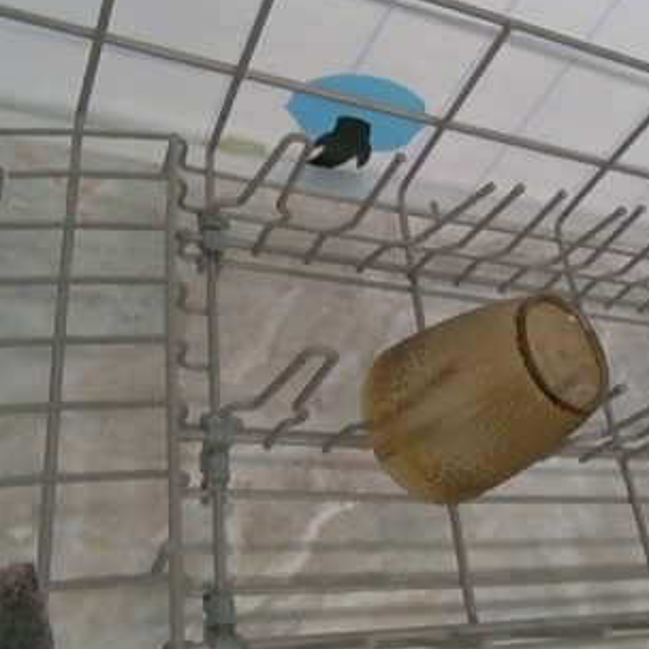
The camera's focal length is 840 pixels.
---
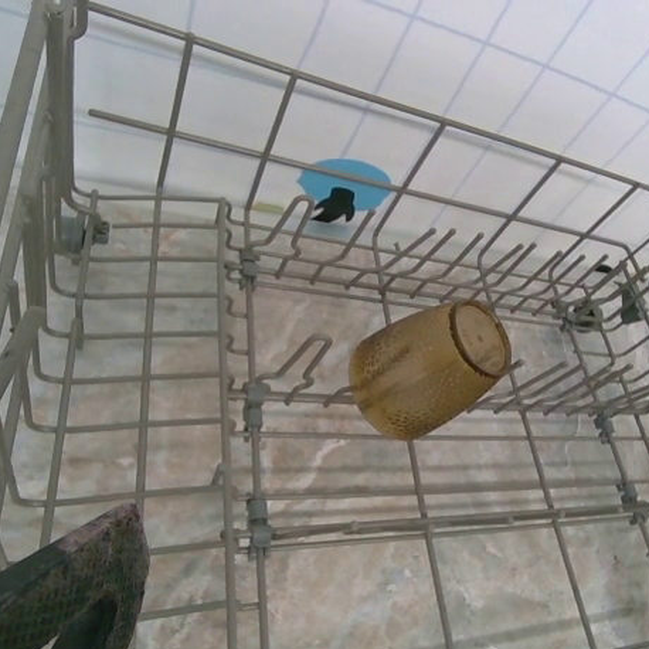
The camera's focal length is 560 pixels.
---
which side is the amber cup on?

right

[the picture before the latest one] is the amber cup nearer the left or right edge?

right

